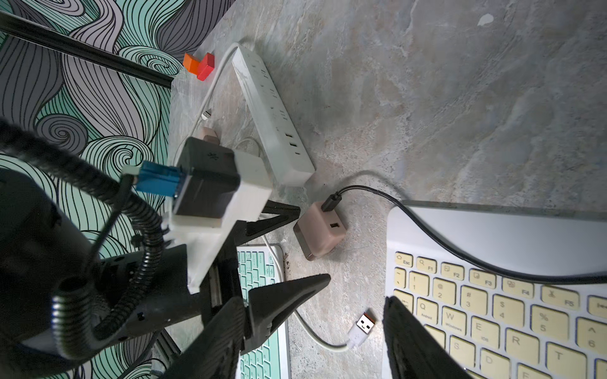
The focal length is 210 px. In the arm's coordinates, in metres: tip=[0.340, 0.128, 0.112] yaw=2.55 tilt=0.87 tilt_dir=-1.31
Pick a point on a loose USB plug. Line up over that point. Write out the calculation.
Loose USB plug: at (362, 323)
Where the gripper would land: (400, 260)
Gap right in the picture: about -0.036 m
Gap up in the picture: about -0.061 m
Picture right, in the arm's axes = (cos(yaw), sin(yaw)) = (cos(2.55), sin(2.55)) = (-0.830, 0.558)
Picture up, in the arm's axes = (-sin(yaw), cos(yaw)) = (-0.558, -0.830)
Move = gap right * picture right + gap up * picture up = -0.036 * (-0.830, 0.558) + (-0.061) * (-0.558, -0.830) = (0.064, 0.031) m
New position = tip + move = (0.340, 0.128) + (0.064, 0.031) = (0.404, 0.159) m
Length of the move = sqrt(0.064^2 + 0.031^2) = 0.071 m
Lined up already (within 0.02 m)? 0.071 >= 0.02, so no
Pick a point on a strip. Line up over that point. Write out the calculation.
Strip: at (272, 112)
Where the gripper would land: (400, 260)
Gap right in the picture: about -0.139 m
Gap up in the picture: about 0.146 m
Picture right, in the arm's axes = (cos(yaw), sin(yaw)) = (cos(2.55), sin(2.55)) = (-0.830, 0.558)
Picture up, in the arm's axes = (-sin(yaw), cos(yaw)) = (-0.558, -0.830)
Move = gap right * picture right + gap up * picture up = -0.139 * (-0.830, 0.558) + 0.146 * (-0.558, -0.830) = (0.034, -0.199) m
New position = tip + move = (0.340, 0.128) + (0.034, -0.199) = (0.374, -0.071) m
Length of the move = sqrt(0.034^2 + (-0.199)^2) = 0.202 m
Lined up already (within 0.02 m)? 0.202 >= 0.02, so no
